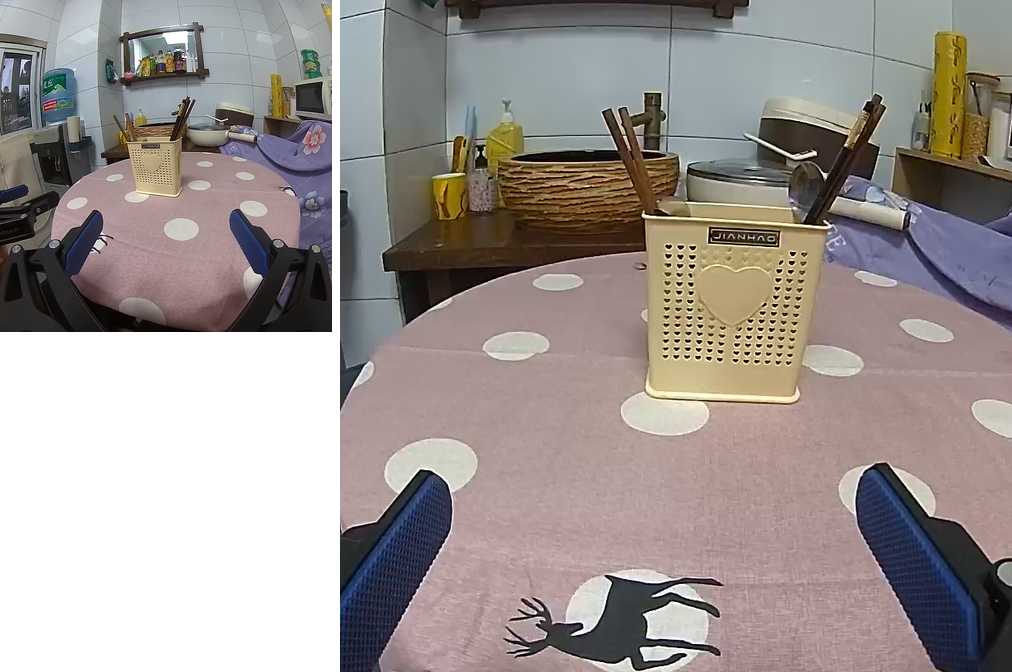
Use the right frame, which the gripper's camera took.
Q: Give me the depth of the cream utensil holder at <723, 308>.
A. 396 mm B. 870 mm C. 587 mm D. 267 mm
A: A
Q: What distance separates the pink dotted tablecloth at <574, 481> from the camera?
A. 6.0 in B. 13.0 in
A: B
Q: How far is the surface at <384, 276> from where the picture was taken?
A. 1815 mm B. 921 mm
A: B
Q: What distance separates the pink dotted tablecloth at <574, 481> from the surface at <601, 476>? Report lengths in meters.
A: 0.018 m
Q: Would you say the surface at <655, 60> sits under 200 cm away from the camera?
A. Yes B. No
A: A
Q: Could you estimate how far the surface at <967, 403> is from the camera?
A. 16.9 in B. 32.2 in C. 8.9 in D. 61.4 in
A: A
